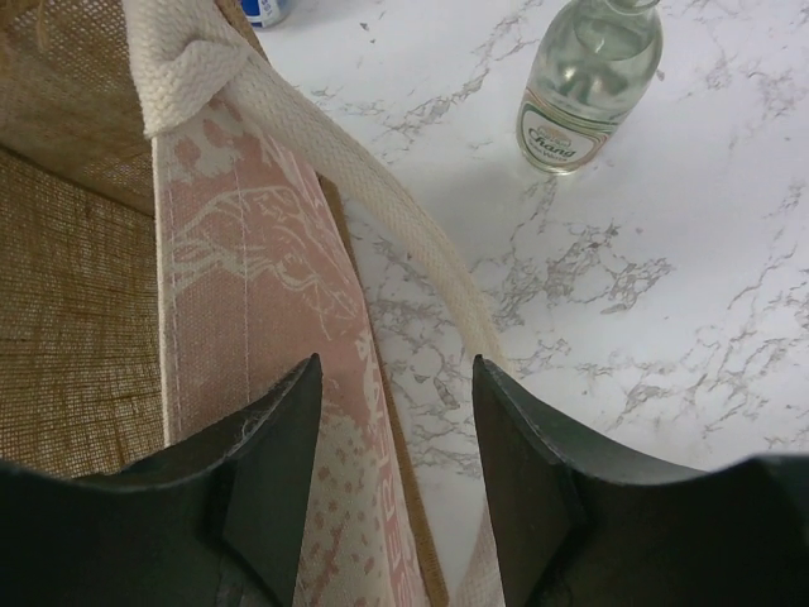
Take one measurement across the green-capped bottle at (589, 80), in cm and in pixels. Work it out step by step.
Actual size ≈ 6.0 cm
Edge pixels: (535, 61), (639, 98)
Size in the image = √((639 - 535)² + (98 - 61)²) = 110 px
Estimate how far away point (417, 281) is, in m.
0.365
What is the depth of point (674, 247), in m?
0.356
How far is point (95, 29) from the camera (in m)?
0.167
